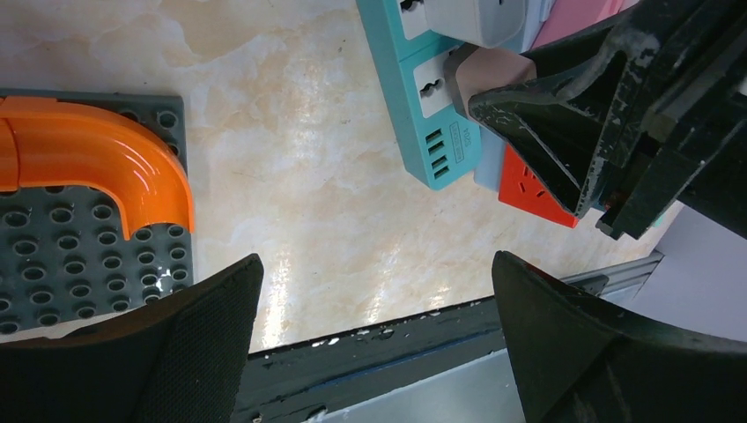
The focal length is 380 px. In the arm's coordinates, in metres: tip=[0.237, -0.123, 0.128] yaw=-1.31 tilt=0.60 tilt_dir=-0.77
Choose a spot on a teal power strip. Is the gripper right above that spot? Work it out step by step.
Teal power strip: at (437, 136)
Where the gripper would land: (284, 152)
Error right in the image: about 0.093 m
Error up in the image: about 0.003 m
Image right, in the arm's axes = (cos(yaw), sin(yaw)) = (cos(-1.31), sin(-1.31)) = (0.258, -0.966)
Image up, in the arm's axes = (-sin(yaw), cos(yaw)) = (0.966, 0.258)
Move = error right * image right + error up * image up = 0.093 * (0.258, -0.966) + 0.003 * (0.966, 0.258) = (0.027, -0.089) m
Goal = tip + move = (0.237, -0.123) + (0.027, -0.089) = (0.264, -0.212) m
Distance to move = sqrt(0.027^2 + (-0.089)^2) = 0.093 m
Lined up (within 0.02 m)? 0.093 >= 0.02, so no
